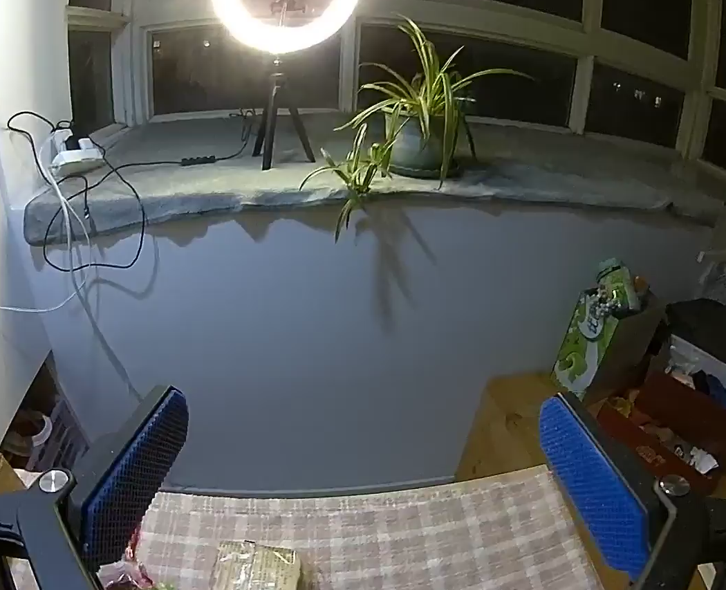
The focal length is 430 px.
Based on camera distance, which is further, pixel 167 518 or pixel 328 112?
pixel 328 112

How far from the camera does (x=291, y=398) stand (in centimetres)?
86.0

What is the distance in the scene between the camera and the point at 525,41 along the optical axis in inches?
48.72

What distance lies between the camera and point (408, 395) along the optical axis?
0.91m

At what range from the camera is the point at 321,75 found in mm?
1253

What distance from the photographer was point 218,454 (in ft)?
3.06

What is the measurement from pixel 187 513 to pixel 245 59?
1.30 m

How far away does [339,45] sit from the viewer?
1.20 metres

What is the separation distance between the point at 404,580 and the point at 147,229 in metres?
0.62

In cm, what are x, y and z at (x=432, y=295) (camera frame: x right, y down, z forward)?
(12.7, 0.0, 77.8)

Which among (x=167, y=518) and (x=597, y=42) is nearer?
(x=167, y=518)

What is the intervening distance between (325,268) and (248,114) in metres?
0.83

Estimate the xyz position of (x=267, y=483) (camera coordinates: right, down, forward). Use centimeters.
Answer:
(-24.3, 48.9, 100.9)

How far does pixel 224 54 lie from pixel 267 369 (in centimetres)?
102.2

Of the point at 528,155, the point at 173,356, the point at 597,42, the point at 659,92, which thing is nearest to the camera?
the point at 173,356

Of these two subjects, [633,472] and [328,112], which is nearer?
[633,472]

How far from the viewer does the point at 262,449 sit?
0.93m

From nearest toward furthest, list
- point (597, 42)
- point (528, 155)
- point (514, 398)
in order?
point (514, 398), point (528, 155), point (597, 42)

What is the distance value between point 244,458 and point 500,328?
2.153 feet

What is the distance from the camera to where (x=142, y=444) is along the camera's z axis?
8.2 centimetres

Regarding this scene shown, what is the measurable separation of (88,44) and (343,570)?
1346 millimetres

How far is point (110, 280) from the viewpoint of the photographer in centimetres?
67.2

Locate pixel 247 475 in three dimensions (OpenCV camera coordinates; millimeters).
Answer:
(-287, 457, 982)
